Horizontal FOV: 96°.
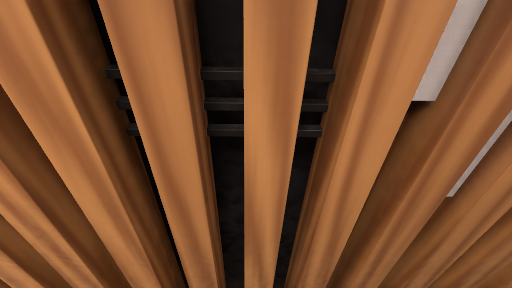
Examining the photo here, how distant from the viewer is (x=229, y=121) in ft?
1.553

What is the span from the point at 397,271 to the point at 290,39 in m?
0.671

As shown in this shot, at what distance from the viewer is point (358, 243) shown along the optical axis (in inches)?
21.45

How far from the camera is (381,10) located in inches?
8.85

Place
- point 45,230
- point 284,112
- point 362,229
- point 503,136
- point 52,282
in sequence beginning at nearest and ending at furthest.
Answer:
1. point 284,112
2. point 503,136
3. point 45,230
4. point 362,229
5. point 52,282

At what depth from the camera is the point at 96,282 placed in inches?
20.81

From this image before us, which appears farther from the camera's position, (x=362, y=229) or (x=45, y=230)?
(x=362, y=229)

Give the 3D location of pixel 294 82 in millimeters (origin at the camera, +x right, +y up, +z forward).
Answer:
(44, 70, 262)

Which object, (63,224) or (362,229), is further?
(362,229)

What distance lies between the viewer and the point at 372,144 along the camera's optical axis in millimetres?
317

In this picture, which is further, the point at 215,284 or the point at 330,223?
the point at 215,284

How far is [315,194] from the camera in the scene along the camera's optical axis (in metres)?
0.437

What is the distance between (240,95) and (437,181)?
14.12 inches

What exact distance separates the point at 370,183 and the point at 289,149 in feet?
0.495

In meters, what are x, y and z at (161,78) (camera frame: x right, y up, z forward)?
(-0.104, 0.072, 0.255)

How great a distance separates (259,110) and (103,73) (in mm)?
231

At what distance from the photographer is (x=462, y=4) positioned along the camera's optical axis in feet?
0.840

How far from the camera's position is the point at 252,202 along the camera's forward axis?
0.381 meters

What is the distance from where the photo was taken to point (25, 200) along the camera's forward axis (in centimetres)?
36.3

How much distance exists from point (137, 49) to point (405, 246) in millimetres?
579

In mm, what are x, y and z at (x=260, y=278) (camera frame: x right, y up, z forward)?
(11, -315, 539)

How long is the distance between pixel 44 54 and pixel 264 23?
22.7 centimetres

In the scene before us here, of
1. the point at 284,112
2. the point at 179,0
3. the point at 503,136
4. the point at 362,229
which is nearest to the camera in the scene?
the point at 179,0
